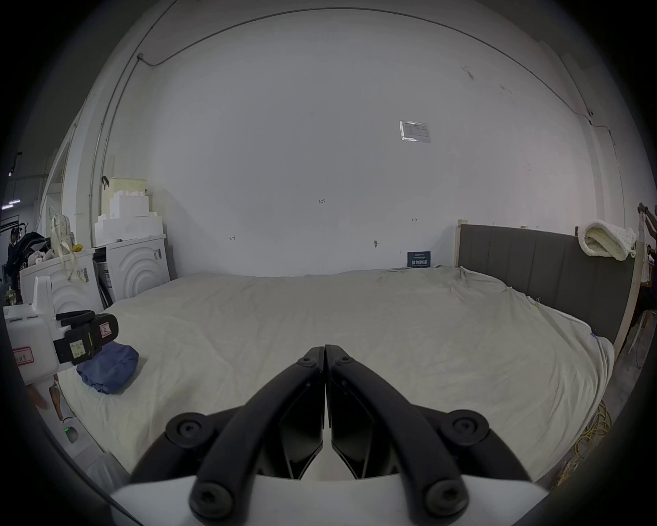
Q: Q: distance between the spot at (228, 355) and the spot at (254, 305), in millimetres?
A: About 334 millimetres, straight-line.
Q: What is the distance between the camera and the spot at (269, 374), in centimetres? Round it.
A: I'd estimate 38 centimetres.
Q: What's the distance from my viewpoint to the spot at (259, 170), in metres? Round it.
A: Depth: 1.17 metres.
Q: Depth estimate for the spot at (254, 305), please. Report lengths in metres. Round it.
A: 0.76 metres from the camera.
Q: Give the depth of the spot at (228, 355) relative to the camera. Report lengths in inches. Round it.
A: 17 inches, roughly.
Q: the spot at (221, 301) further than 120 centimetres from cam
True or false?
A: False.
